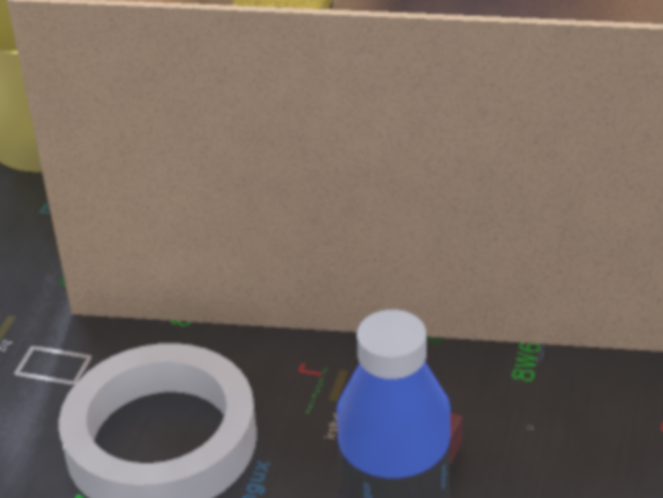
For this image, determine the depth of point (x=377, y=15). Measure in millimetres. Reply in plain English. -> Looks like 730 millimetres.
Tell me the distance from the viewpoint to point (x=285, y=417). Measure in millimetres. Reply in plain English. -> 822 millimetres from the camera.
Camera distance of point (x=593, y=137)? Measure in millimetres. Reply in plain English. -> 758 millimetres or so.
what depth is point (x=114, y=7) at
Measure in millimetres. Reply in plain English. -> Maybe 749 millimetres.
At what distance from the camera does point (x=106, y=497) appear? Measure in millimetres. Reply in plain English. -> 772 millimetres from the camera.
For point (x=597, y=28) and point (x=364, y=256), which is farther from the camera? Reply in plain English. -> I'd go with point (x=364, y=256).
